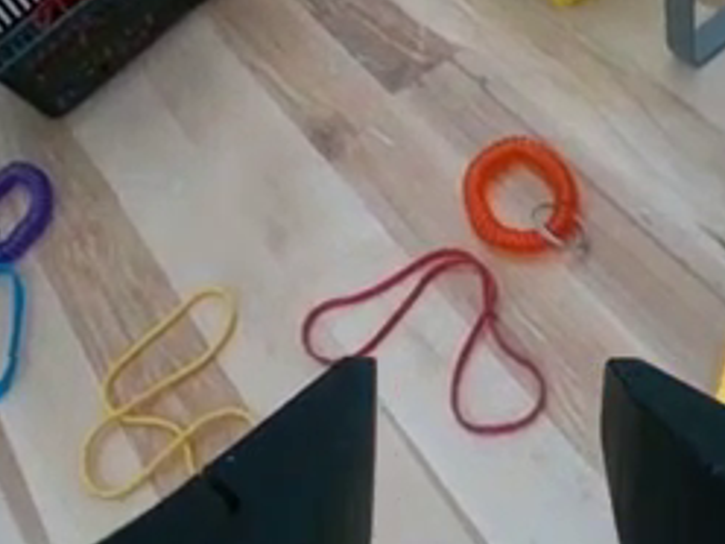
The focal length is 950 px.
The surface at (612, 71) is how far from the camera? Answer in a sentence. The estimated depth of the surface at (612, 71) from the camera is 40.9 cm.
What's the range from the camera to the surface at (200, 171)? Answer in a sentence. The camera sees the surface at (200, 171) at a depth of 45.0 cm.
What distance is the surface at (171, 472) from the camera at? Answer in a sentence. The camera's distance to the surface at (171, 472) comes out to 37.2 cm.
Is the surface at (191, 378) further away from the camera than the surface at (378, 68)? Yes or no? No.
